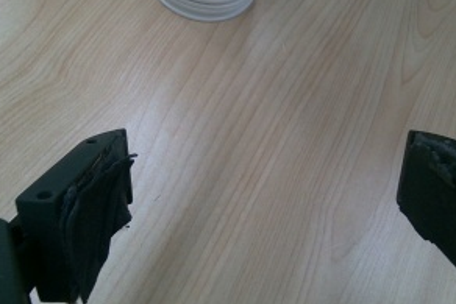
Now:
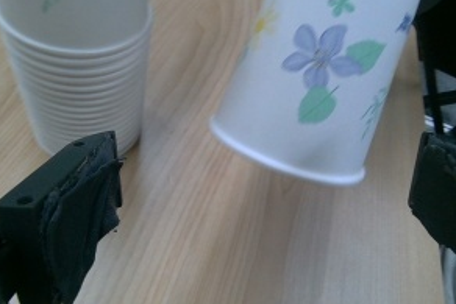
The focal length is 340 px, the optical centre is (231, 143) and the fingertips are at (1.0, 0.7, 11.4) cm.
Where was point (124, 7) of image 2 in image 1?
out of view
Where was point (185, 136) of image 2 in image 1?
[302, 6]
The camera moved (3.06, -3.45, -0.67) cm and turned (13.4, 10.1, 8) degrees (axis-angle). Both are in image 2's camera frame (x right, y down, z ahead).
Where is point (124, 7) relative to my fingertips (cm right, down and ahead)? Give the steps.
In image 1: out of view, so can't triangulate
Depth ≈ 15.0 cm
Right of the camera = (x − centre x) × depth / focal length = (124 − 231) × 15.0 / 340 = -4.7 cm
Down from the camera = (y − centre y) × depth / focal length = (7 − 143) × 15.0 / 340 = -6.0 cm
From the fingertips = (right, down, depth) − fingertips = (-4.7, -6.0, 15.0) − (1.0, 0.7, 11.4) = (-5.7, -6.7, 3.6) cm
Would closing now pinch that exact spot? no
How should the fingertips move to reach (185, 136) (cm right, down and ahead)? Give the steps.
In image 1: (302, 6)
Lens distortion: small
Without the rotation = (302, 6) rotated by (-13.4, -10.1, -8) degrees = (226, 90)
Parallax in y = 90 − 136 = -46 px
Pixels from centre = 90 − 143 = -53 px
Depth = (focal length × move down − pixels from centre × move ahead) / parallax = (340 × (-3.45) − (-53) × (-0.67)) / (-46) = (-1173 − 35.51) / (-46) = -1208.51 / (-46) = 26.3 cm
Right of the camera = (x − centre x) × depth / focal length = (185 − 231) × 26.3 / 340 = -3.6 cm
Down from the camera = (y − centre y) × depth / focal length = (136 − 143) × 26.3 / 340 = -0.5 cm
From the fingertips = (right, down, depth) − fingertips = (-3.6, -0.5, 26.3) − (1.0, 0.7, 11.4) = (-4.6, -1.2, 14.9) cm
Would closing now pinch that exact spot? no
